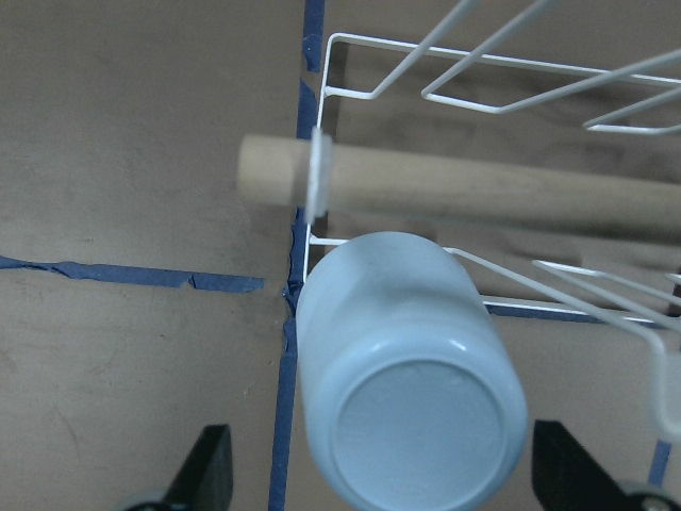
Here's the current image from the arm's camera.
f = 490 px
The separation between the fingertips and the wooden dowel near column 478, row 187 measures 3.8 inches.
